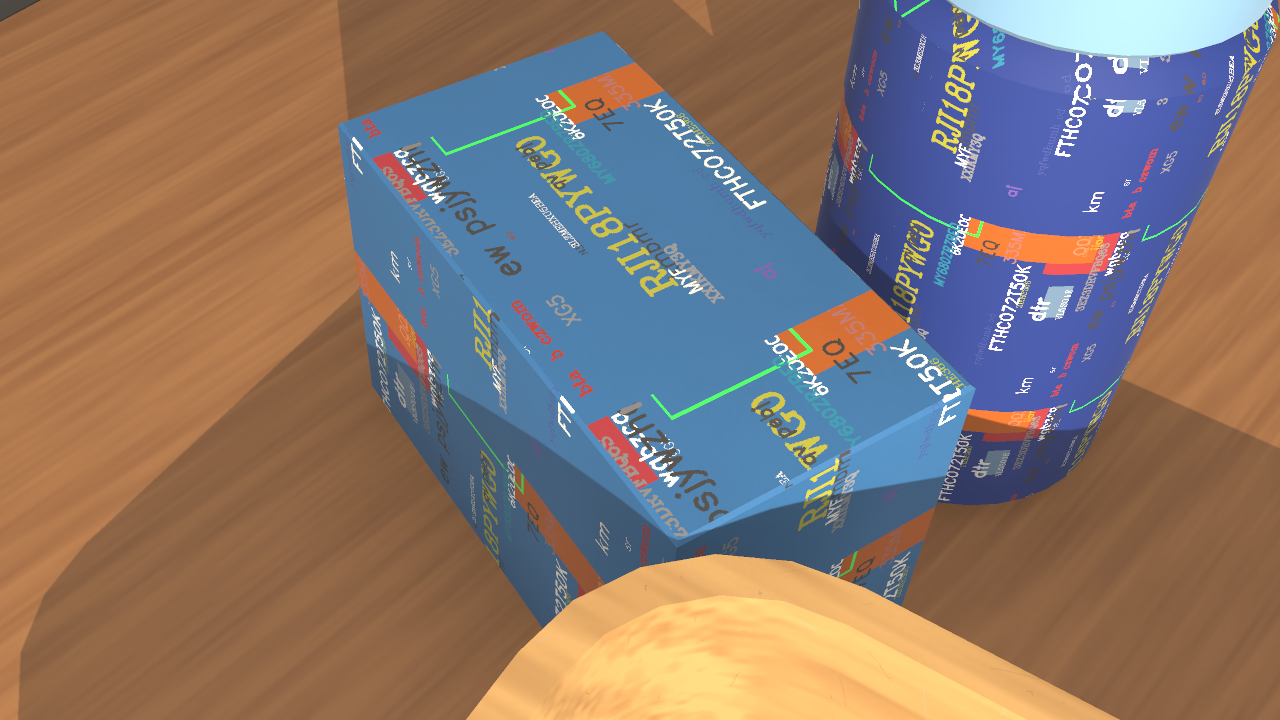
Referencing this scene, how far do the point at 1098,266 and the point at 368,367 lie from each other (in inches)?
6.96

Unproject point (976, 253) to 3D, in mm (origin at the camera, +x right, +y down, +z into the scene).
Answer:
(65, -20, 280)

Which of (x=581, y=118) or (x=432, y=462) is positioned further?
(x=432, y=462)

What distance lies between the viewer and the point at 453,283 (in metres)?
0.274

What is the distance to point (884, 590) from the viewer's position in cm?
29.9

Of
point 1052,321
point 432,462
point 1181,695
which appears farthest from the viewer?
point 432,462

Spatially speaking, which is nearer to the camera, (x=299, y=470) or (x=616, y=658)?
(x=616, y=658)

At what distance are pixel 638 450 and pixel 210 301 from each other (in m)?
0.173

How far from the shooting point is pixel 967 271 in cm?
28.4

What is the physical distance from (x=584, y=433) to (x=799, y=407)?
3.7 centimetres

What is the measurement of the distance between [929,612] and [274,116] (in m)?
0.235

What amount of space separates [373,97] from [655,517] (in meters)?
0.237

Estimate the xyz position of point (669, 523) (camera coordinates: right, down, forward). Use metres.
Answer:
(0.005, 0.026, 0.234)

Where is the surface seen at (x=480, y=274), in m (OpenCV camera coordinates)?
(-0.029, -0.016, 0.269)

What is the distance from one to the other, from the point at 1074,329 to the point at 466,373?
0.400 ft

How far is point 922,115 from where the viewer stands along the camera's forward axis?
268 mm

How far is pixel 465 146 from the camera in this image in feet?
0.962

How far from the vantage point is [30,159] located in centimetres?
40.7

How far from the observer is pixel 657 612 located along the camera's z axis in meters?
0.222

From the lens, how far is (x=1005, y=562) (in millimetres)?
333

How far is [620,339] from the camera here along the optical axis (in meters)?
0.260

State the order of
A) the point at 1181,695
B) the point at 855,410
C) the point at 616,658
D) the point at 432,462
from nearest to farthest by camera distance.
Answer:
the point at 616,658 → the point at 855,410 → the point at 1181,695 → the point at 432,462
